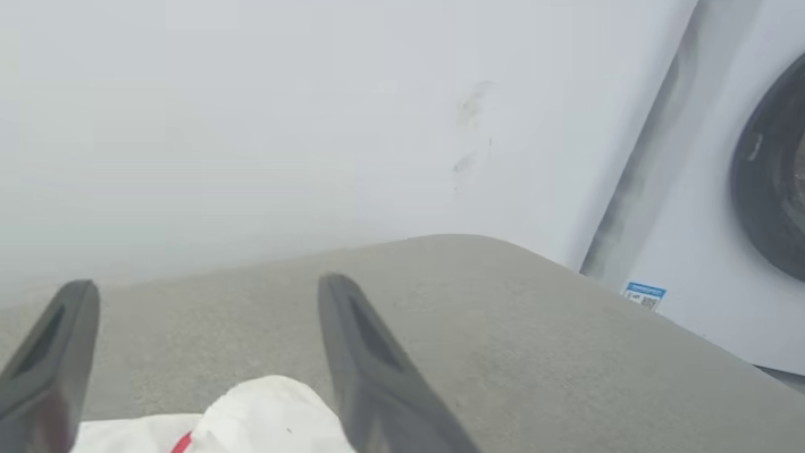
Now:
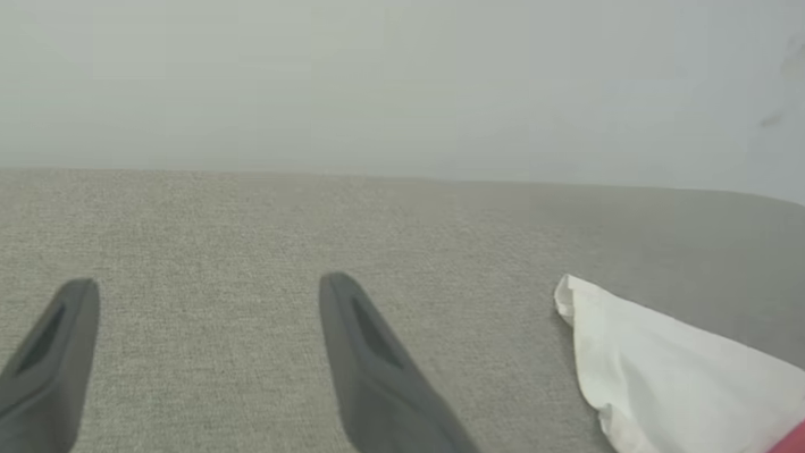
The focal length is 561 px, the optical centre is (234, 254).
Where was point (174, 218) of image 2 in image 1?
out of view
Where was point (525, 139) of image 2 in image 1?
[258, 215]
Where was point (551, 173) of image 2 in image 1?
[291, 239]
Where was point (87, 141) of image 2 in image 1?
out of view
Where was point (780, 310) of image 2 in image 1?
[424, 348]
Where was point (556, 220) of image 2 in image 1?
[251, 303]
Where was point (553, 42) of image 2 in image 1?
[258, 134]
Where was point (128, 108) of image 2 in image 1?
out of view
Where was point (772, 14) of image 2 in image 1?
[432, 84]
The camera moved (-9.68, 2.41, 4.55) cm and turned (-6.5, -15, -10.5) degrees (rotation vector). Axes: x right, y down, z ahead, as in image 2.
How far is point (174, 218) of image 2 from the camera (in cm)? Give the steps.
Match in image 1: out of view, so can't triangulate
Estimated depth ≈ 32.4 cm
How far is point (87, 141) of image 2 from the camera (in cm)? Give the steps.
Match in image 1: out of view, so can't triangulate
Estimated depth ≈ 51.7 cm
